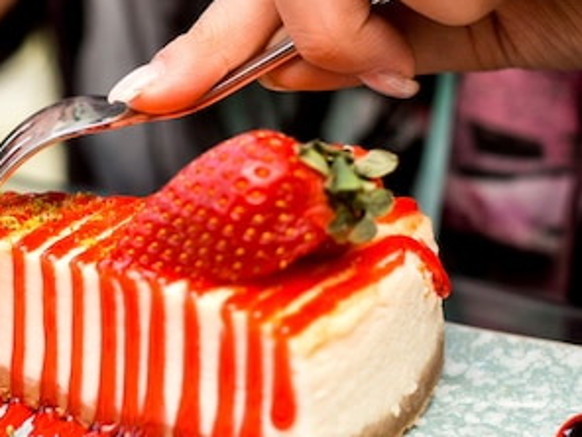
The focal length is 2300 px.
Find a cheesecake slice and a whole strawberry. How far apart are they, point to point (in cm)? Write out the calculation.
Cheesecake slice: pixel (140, 319), depth ≈ 42.2 cm
Whole strawberry: pixel (258, 207), depth ≈ 39.8 cm
Difference across the image ≈ 2.9 cm
Depth difference = 42.2 − 39.8 = 2.4 cm
Total distance = √(difference across the image² + depth difference²) = √(2.9² + 2.4²) = 3.8 cm
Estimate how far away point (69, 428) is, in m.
0.432
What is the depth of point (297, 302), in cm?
40.6
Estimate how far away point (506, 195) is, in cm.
55.0
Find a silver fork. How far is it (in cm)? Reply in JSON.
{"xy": [115, 115], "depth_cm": 43.2}
